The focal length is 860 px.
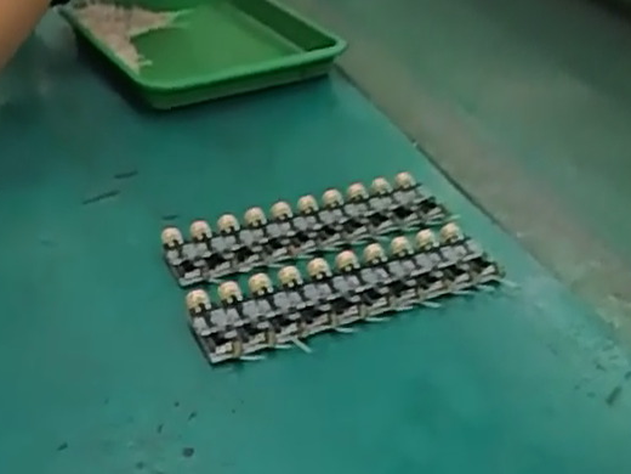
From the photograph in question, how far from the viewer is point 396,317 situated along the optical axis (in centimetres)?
40.8

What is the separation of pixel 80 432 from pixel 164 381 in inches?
1.57

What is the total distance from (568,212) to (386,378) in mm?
174

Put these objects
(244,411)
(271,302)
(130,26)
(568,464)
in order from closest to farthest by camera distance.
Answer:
(568,464) < (244,411) < (271,302) < (130,26)

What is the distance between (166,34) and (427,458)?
528 mm

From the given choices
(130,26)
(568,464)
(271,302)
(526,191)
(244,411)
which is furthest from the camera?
(130,26)

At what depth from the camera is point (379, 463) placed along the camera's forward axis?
0.329 metres

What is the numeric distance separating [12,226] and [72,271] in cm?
5.6

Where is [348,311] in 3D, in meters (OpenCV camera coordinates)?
(0.016, 0.035, 0.406)

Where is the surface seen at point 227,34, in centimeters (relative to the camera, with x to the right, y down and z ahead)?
(-7.7, -17.7, 75.6)

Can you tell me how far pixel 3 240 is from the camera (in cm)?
47.3

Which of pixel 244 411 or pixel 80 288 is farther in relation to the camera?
pixel 80 288

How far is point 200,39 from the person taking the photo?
75.2cm

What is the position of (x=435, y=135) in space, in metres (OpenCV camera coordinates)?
(0.090, -0.076, 0.643)

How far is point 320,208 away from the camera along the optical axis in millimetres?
486

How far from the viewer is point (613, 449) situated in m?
0.333

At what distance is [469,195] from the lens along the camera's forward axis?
50.2cm

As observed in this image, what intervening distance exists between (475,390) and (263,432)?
89mm

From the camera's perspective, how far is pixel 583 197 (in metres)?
0.487

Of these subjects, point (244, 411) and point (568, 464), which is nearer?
point (568, 464)

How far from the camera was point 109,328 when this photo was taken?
0.403 metres

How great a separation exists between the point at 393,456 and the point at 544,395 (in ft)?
0.231

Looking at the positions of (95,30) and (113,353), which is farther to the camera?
(95,30)
